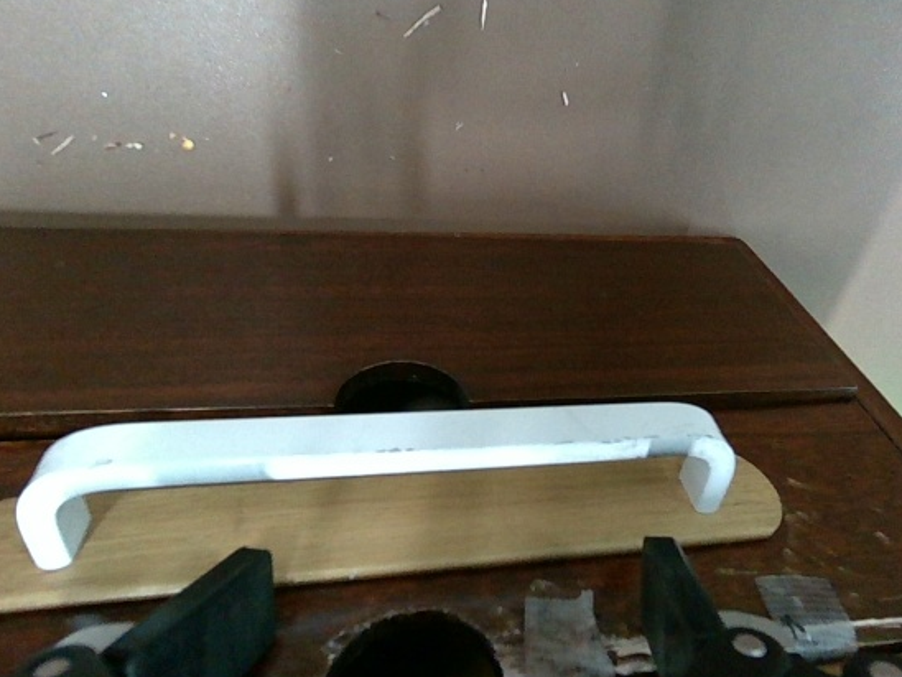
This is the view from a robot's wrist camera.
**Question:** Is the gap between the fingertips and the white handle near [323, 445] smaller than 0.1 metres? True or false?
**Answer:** True.

